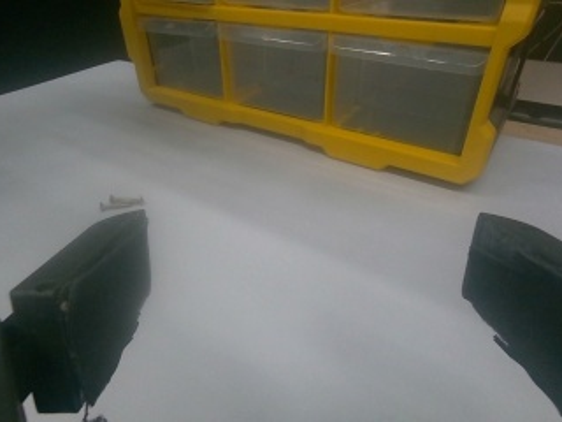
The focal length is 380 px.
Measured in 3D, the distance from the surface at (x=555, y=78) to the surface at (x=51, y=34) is 1.49 metres.
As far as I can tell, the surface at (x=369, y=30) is 0.29 metres from the camera.
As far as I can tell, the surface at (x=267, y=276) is 0.24 metres from the camera.
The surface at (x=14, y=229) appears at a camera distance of 0.28 metres.
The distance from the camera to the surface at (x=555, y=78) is 1.31 metres.
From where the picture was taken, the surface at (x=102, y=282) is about 0.07 metres away.
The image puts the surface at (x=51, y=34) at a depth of 0.59 metres.
